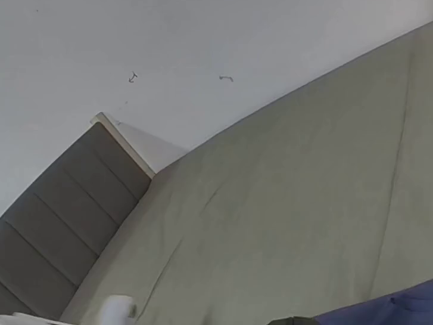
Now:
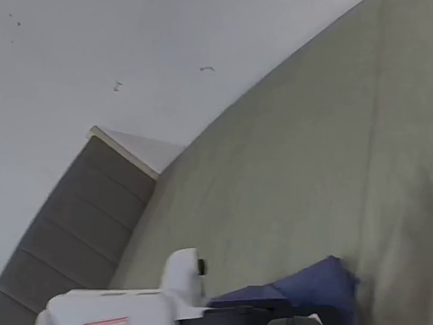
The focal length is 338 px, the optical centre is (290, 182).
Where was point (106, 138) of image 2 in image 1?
[110, 127]
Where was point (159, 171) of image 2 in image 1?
[157, 170]
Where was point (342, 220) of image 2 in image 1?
[356, 252]
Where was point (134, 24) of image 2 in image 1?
[163, 19]
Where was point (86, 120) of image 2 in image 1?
[93, 106]
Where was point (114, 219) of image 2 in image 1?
[104, 209]
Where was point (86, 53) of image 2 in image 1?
[109, 37]
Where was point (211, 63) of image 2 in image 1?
[231, 73]
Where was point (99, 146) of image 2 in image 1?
[102, 133]
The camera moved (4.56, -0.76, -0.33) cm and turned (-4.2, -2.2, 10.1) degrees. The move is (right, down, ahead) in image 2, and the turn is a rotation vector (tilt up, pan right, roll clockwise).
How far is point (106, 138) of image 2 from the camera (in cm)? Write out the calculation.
In image 1: (110, 127)
Lens distortion: too large to triangulate
Depth by eye ≈ 138.2 cm
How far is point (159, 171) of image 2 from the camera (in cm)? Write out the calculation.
In image 1: (157, 170)
Lens distortion: too large to triangulate
Depth by eye ≈ 152.0 cm
